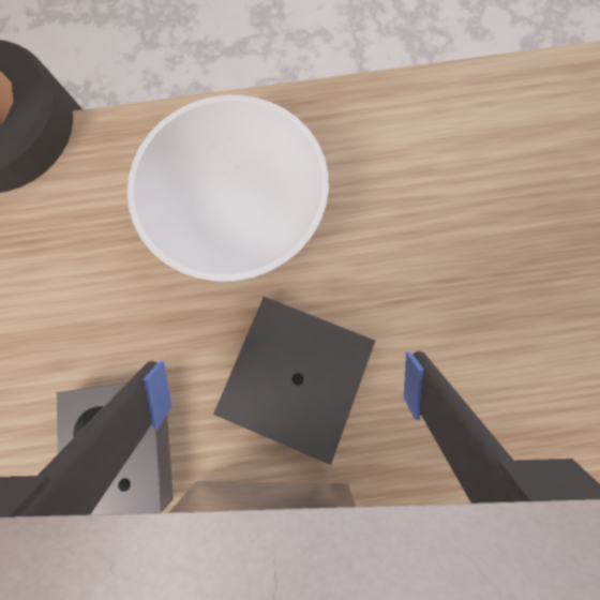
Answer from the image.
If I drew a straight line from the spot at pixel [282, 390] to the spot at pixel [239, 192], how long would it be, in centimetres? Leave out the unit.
11.3
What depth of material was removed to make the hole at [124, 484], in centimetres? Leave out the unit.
0.6
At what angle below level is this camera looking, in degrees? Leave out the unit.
80
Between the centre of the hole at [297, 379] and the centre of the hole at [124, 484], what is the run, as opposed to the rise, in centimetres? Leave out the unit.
9.3
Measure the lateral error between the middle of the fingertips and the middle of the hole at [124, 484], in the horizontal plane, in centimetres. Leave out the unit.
9.0
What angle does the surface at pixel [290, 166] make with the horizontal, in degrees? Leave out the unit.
42
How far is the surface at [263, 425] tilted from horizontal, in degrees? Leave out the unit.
0
